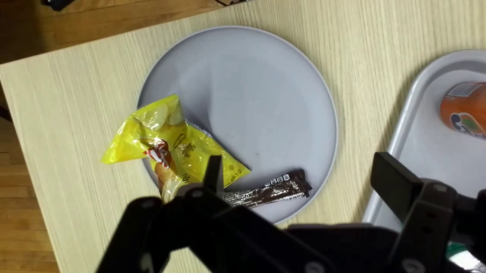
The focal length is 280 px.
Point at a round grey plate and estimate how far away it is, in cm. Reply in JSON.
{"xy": [245, 80], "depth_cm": 35.6}
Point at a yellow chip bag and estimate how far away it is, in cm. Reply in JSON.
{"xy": [156, 135], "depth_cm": 32.4}
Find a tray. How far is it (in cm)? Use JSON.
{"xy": [441, 154], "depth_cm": 32.9}
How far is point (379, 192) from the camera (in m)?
0.154
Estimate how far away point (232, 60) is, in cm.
35.3
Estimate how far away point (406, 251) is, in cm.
7.6
